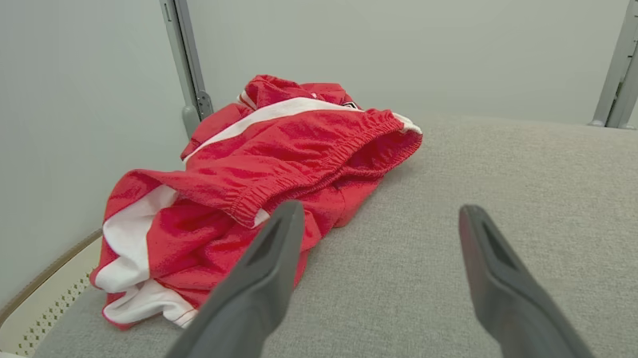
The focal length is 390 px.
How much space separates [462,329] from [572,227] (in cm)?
14.7

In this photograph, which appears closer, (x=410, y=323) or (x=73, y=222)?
(x=410, y=323)

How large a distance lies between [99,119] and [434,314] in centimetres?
67.4

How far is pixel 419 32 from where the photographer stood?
2.749 ft

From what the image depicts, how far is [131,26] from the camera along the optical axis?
2.522 feet

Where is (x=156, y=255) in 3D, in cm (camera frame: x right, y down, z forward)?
(-10.7, 5.2, 27.2)

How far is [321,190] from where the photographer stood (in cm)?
34.1

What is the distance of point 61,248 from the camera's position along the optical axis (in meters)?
0.66

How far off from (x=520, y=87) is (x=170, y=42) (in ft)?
2.50

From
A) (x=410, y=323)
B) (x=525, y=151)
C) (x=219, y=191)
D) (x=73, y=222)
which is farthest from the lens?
(x=73, y=222)

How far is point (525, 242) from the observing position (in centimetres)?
29.5

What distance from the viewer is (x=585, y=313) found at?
0.784ft

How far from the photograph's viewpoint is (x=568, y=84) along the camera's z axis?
0.79 metres

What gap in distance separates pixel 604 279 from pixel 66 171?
733 millimetres

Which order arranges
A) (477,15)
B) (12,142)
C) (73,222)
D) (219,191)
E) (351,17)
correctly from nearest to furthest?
(219,191) < (12,142) < (73,222) < (477,15) < (351,17)

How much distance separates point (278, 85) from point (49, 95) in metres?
0.41

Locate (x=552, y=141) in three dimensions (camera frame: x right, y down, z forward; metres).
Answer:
(0.282, -0.046, 0.442)

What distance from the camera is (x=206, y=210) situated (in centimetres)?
31.3

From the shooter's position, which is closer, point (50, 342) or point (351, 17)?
point (50, 342)

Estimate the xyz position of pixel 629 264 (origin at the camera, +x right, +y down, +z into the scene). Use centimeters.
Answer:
(23.7, 6.5, 26.5)

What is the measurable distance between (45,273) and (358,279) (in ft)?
1.84

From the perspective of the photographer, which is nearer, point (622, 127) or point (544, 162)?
point (544, 162)

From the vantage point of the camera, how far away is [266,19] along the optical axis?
3.043ft
